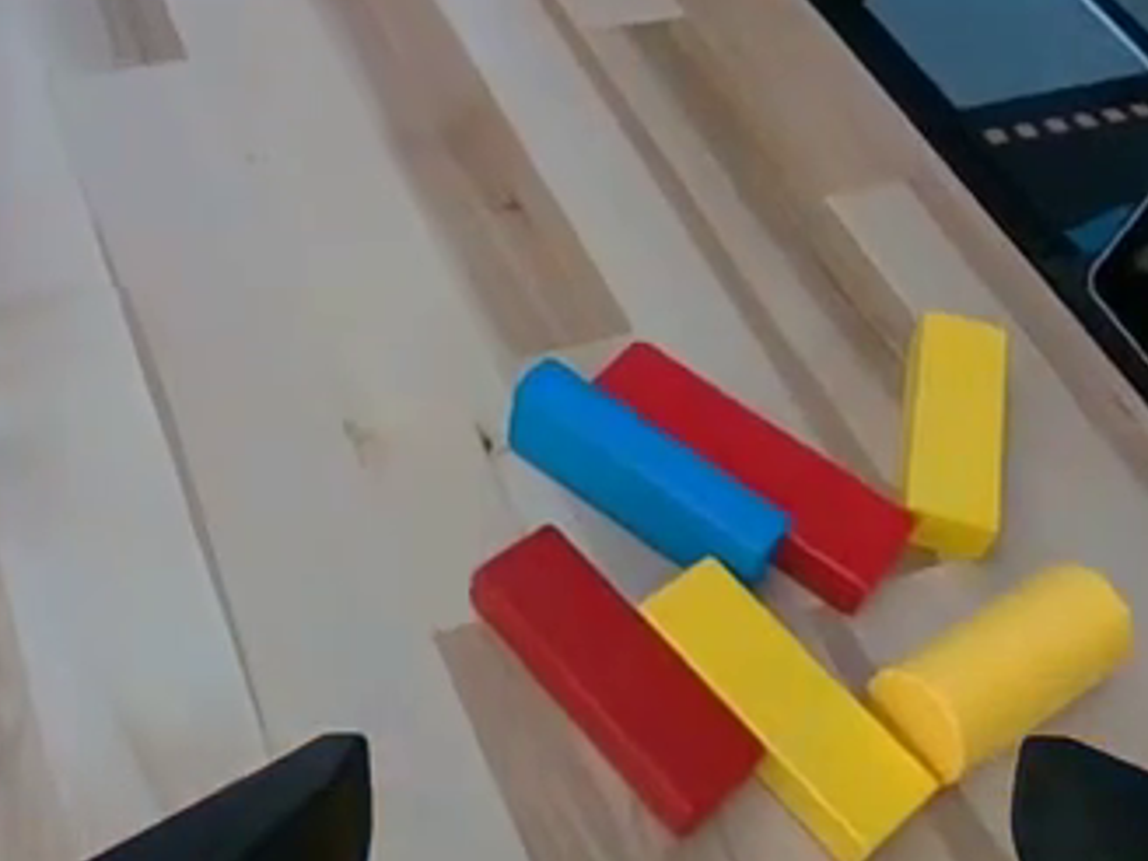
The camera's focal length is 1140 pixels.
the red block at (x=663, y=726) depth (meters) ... 0.249
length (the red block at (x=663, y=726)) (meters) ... 0.074
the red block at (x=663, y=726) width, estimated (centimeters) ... 2.7
